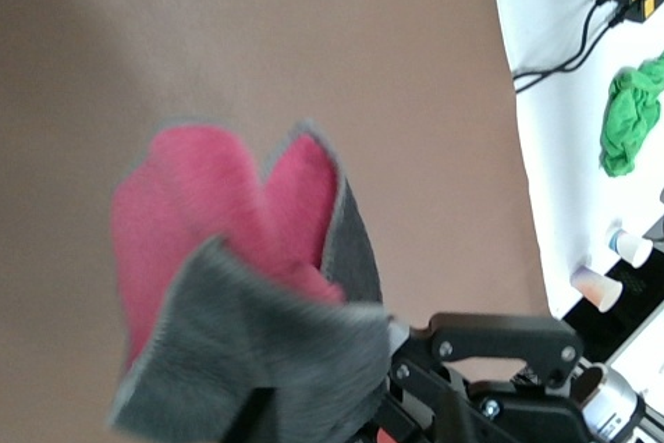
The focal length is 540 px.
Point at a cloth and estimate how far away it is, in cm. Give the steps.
Location: (632, 106)
Edges: (607, 172), (650, 60)
Span in the image = sqrt((650 - 607)^2 + (172 - 60)^2) = 120 px
Real span ≈ 21.3 cm
Distance = focal length * real span / span in the image = 540 * 21.3 / 120 = 95.8 cm
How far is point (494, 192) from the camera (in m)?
0.848
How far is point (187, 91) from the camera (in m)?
0.466
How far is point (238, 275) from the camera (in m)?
0.152
